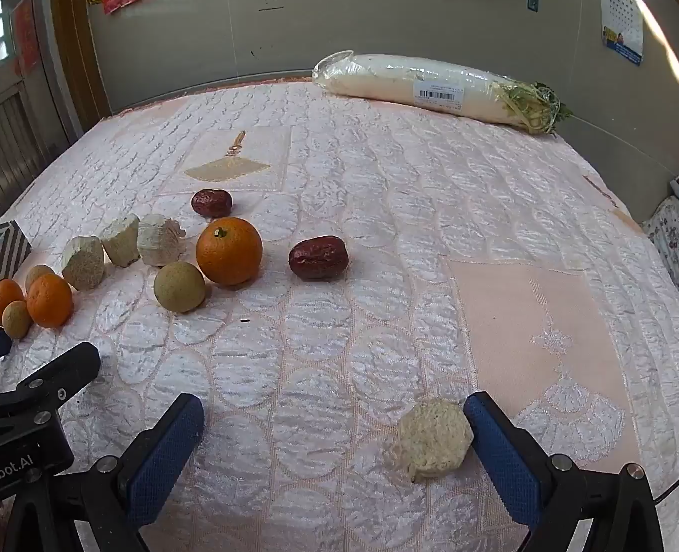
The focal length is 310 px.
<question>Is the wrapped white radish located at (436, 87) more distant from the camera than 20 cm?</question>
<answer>yes</answer>
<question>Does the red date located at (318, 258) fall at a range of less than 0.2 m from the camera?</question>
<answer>yes</answer>
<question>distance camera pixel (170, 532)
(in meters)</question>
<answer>That's 0.07 m.</answer>
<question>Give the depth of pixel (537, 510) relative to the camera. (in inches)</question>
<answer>The depth is 2 in.</answer>
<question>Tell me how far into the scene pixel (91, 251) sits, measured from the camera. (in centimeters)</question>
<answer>Looks like 14 cm.</answer>
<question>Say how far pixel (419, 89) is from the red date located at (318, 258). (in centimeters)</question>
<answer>30 cm</answer>
